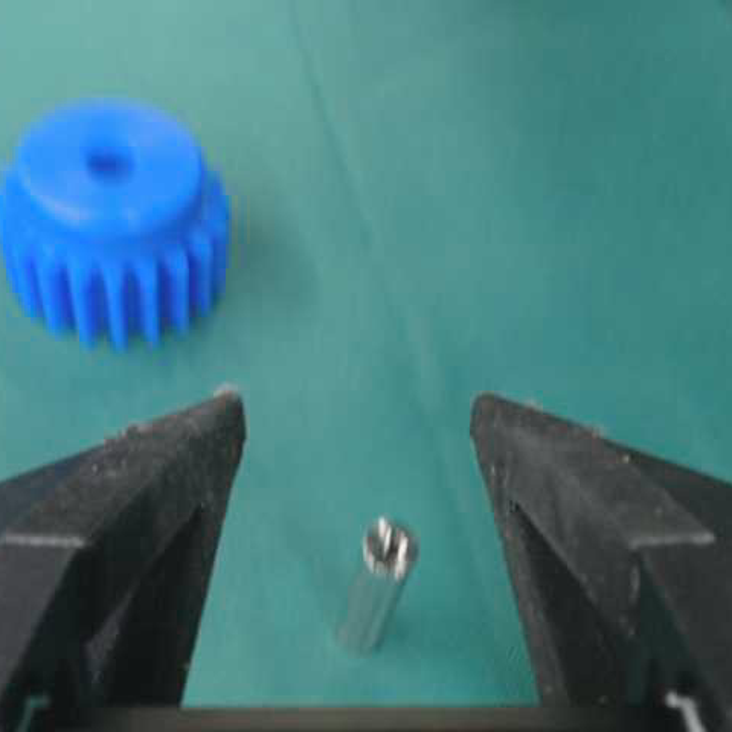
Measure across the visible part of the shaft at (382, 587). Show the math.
True size ≈ 1.0 cm
Opposite edges: (356, 580), (400, 592)
Size in pixels = √((400 - 356)² + (592 - 580)²) = 46 px
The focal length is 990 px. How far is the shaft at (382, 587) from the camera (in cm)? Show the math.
Depth = focal length · true size / size in pixels = 990 · 1.0 / 46 = 21.5 cm
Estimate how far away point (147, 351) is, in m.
0.288
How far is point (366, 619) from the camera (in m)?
0.227
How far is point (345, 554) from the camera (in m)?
0.259
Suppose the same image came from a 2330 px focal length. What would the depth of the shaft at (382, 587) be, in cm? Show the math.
Depth = focal length · true size / size in pixels = 2330 · 1.0 / 46 = 50.7 cm
